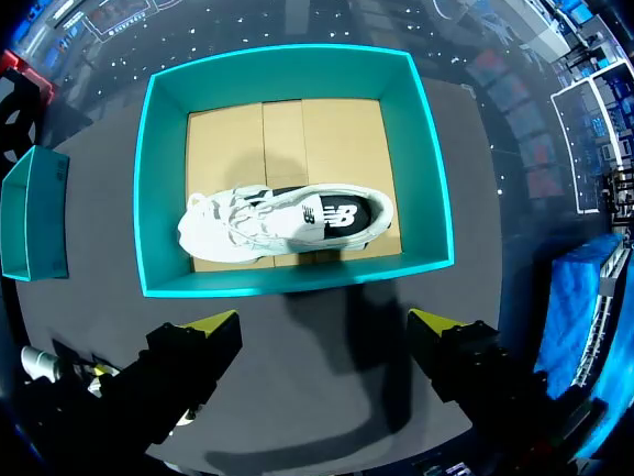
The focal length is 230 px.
For the log: distance between pixel (335, 122) and pixel (431, 342) in centimetres? Leave out the unit. -> 37.1
How much further from the lens than pixel (431, 342) is pixel (251, 75) in centimetres? Leave out the unit. -> 18.8
does pixel (469, 336) sit closer to the lens than pixel (188, 86) does
Return a boolean. -> true
Is the gap between the camera and pixel (335, 122) smaller than 10 cm? Return a boolean. -> false
